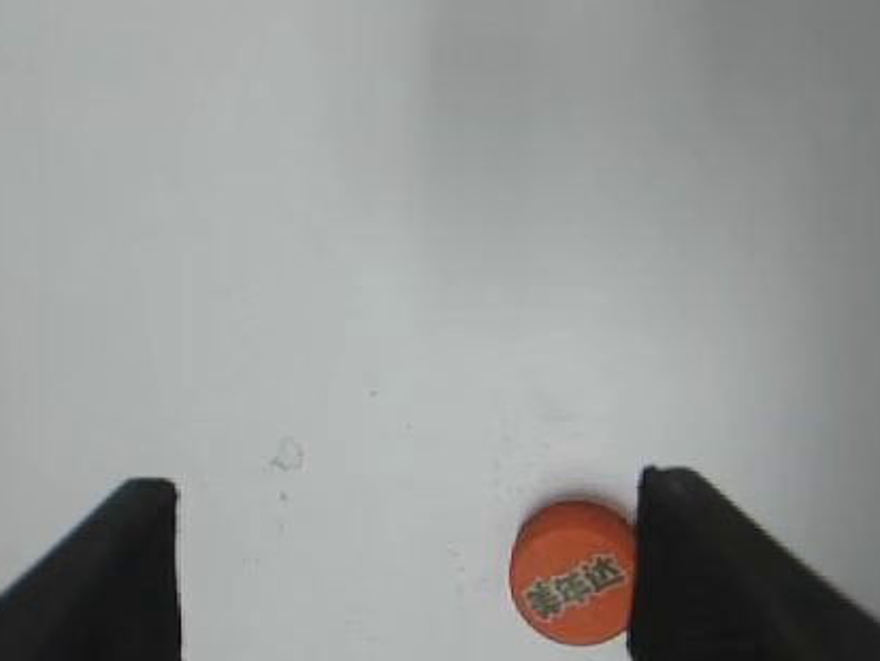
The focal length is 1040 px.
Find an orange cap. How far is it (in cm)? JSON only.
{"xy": [572, 574], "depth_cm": 22.8}
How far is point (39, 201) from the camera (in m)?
0.248
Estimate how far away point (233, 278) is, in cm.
24.1
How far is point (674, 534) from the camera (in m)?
0.102
